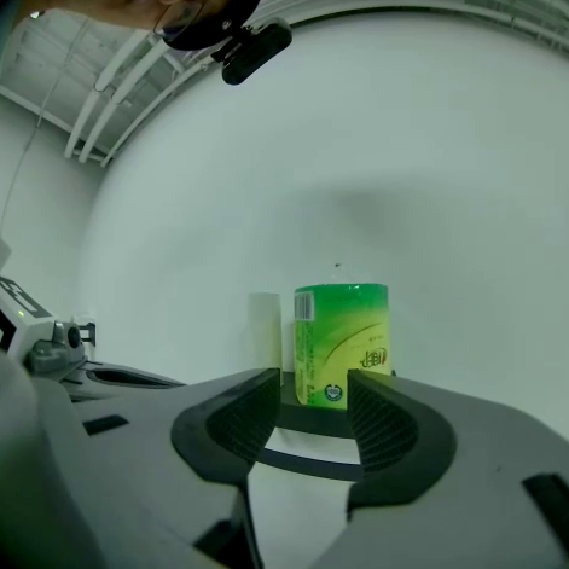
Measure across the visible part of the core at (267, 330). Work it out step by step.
Actual span ≈ 3.1 cm
Opposite edges: (249, 331), (281, 330)
Span in the image = √((281 - 249)² + (331 - 330)²) = 32 px
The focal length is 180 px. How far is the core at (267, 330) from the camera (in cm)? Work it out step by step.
Depth = focal length · actual span / span in the image = 180 · 3.1 / 32 = 17.4 cm
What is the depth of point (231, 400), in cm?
6.6
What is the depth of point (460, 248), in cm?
18.0
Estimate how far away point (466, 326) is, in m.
0.164
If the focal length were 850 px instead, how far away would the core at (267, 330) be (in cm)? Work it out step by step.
Depth = focal length · actual span / span in the image = 850 · 3.1 / 32 = 82.3 cm
